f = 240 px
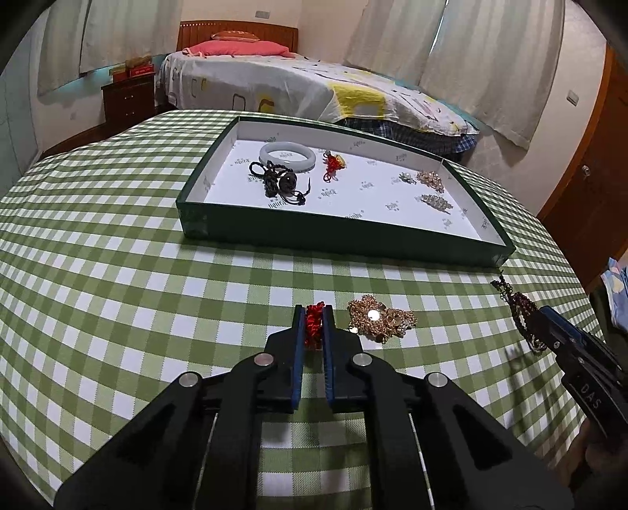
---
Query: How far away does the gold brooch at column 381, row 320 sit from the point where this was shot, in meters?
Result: 0.150 metres.
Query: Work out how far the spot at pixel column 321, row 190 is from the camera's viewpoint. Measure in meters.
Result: 0.243 metres.
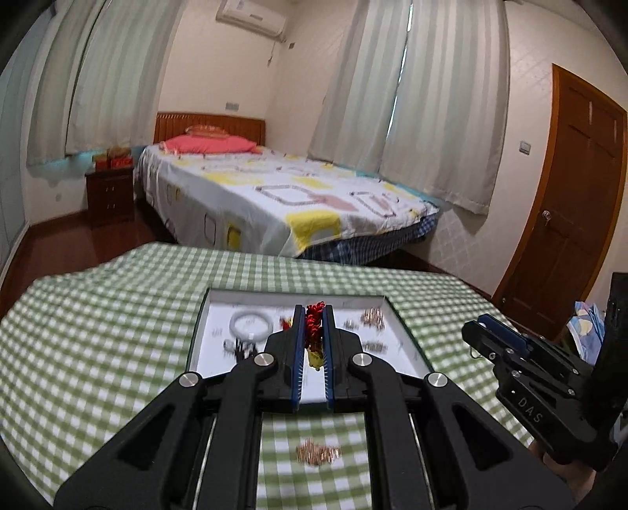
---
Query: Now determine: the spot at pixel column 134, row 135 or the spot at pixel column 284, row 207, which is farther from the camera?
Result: The spot at pixel column 134, row 135.
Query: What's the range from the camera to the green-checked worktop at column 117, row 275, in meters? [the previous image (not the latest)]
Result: 0.131 metres.
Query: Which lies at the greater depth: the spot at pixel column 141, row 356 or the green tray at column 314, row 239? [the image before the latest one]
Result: The green tray at column 314, row 239.
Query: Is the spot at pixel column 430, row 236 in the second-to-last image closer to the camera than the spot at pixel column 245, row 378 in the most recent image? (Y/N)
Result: N.
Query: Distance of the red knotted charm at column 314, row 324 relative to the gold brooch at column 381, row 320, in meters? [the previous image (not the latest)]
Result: 0.054 metres.
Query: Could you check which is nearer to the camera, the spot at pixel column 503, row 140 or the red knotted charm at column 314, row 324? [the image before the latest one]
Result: The red knotted charm at column 314, row 324.
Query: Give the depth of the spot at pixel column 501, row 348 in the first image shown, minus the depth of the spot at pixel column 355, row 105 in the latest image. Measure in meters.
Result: -1.609 metres.
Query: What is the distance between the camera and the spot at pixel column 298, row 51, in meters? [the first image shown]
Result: 2.044 metres.
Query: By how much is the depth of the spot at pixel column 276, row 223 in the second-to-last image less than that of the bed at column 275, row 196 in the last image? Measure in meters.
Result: 0.631 metres.
